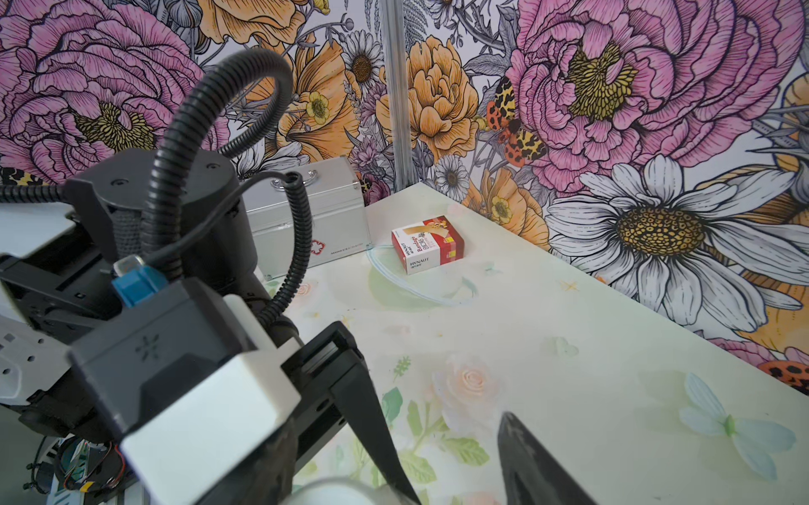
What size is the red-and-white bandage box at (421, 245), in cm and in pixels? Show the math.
Physical span ≈ 13.9 cm
Opposite edges: (397, 253), (459, 234)
Apparent span = sqrt((459 - 397)^2 + (253 - 234)^2) = 65 px
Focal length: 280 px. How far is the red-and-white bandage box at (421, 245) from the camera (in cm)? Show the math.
Depth = focal length * physical span / apparent span = 280 * 13.9 / 65 = 59.9 cm
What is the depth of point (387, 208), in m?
0.793
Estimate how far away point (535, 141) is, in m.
0.530
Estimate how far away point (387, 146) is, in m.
0.838
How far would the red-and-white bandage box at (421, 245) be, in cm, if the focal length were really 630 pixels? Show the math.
Depth = focal length * physical span / apparent span = 630 * 13.9 / 65 = 134.7 cm
